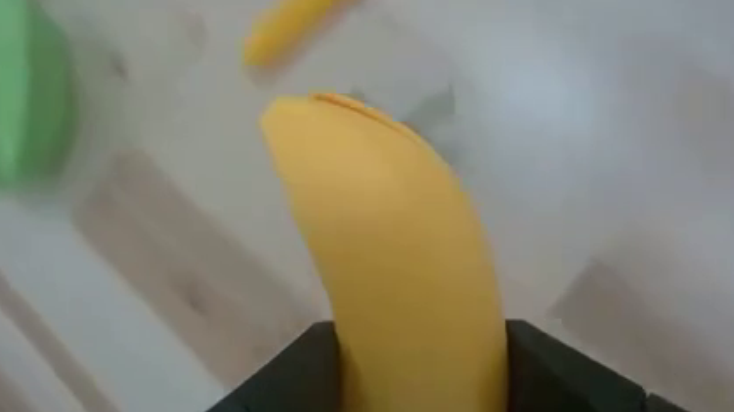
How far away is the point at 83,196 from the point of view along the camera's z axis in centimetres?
21.6

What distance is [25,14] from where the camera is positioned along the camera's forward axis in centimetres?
20.3

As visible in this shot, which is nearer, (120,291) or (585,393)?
(585,393)

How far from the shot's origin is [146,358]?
20.0cm

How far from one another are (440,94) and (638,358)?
10.2 centimetres

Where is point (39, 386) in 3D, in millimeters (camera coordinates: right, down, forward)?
(-122, 67, 208)

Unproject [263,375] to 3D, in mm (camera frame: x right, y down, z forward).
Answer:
(-15, 24, 79)

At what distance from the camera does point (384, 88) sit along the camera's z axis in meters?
0.196

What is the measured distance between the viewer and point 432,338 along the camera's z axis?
0.290 ft

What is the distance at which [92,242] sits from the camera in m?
0.212

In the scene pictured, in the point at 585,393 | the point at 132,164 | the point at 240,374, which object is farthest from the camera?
the point at 132,164

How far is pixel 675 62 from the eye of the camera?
0.177m

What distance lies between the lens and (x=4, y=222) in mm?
222

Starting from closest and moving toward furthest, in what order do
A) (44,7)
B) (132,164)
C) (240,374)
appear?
(240,374) < (132,164) < (44,7)

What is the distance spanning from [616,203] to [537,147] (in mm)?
29

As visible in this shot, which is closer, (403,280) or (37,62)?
(403,280)

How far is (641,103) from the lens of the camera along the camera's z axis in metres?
0.177

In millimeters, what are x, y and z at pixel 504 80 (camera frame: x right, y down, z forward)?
(44, -40, 188)

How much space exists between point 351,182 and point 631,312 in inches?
4.59

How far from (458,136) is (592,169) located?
0.140 ft

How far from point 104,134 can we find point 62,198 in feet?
0.096

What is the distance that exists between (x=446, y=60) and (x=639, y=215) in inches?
3.09

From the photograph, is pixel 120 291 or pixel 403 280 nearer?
pixel 403 280
